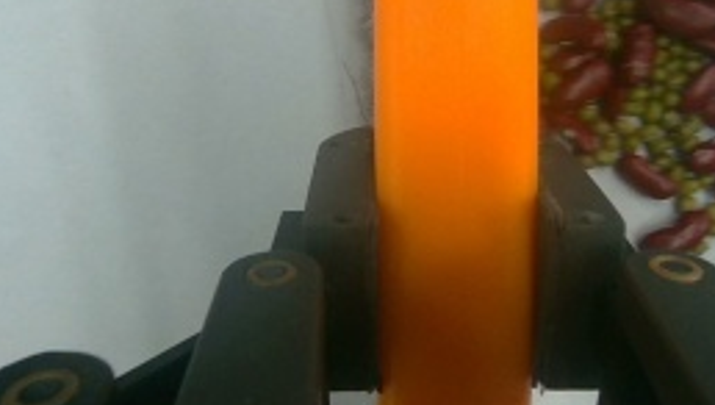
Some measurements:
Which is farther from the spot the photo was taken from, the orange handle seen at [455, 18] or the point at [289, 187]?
The point at [289, 187].
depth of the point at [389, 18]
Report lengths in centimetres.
7.2 centimetres.
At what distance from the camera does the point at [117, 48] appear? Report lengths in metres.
0.153 metres.
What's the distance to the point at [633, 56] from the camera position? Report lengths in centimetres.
13.5 centimetres.
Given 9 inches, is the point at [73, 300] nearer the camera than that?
Yes.
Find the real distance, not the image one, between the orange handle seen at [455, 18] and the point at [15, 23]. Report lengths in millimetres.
133 millimetres.
